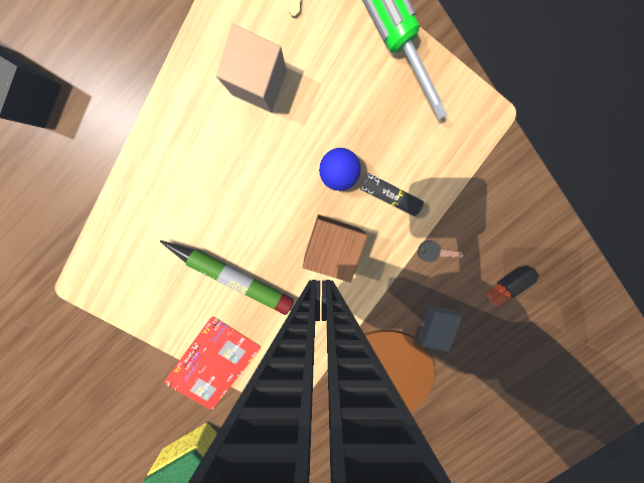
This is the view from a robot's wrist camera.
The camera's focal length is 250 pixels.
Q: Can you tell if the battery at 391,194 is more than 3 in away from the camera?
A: yes
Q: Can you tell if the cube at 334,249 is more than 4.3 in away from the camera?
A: yes
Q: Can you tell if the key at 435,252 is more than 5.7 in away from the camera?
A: yes
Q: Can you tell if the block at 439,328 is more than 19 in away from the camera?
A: no
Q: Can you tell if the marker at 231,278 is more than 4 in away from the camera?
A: yes
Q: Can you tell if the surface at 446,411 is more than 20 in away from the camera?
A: no
